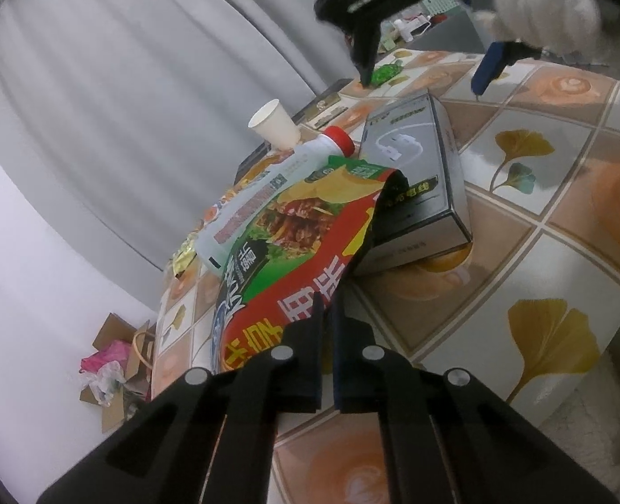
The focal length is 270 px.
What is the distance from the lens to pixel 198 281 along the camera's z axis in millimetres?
393

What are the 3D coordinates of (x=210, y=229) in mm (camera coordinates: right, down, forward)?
(-100, -21, 261)

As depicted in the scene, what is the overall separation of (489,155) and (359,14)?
5.15 inches

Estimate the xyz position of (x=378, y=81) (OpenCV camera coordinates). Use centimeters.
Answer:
(11.6, -29.5, 40.0)

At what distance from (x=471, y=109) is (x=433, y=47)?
951mm

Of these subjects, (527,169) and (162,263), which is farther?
(162,263)

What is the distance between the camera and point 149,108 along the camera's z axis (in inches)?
35.25

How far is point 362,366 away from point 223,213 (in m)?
0.23

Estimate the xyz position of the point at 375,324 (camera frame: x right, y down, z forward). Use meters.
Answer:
(0.036, 0.041, 0.148)

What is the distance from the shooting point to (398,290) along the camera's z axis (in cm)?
15.1

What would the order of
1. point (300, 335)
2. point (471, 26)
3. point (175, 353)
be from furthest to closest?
point (471, 26), point (175, 353), point (300, 335)

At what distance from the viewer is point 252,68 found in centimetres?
89.8

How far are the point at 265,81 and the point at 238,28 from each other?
0.865 feet

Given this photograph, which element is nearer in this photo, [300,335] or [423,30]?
[300,335]

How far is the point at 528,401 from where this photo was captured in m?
0.07

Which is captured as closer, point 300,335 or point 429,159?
point 300,335

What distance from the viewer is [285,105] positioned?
3.348 ft

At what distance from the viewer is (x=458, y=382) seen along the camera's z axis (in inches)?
2.50

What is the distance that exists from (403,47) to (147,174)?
119.0 cm

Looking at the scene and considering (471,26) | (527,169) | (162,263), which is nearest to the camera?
(527,169)

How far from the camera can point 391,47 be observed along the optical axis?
0.86m

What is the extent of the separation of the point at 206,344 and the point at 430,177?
0.26 meters

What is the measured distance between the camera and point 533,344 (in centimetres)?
8.1
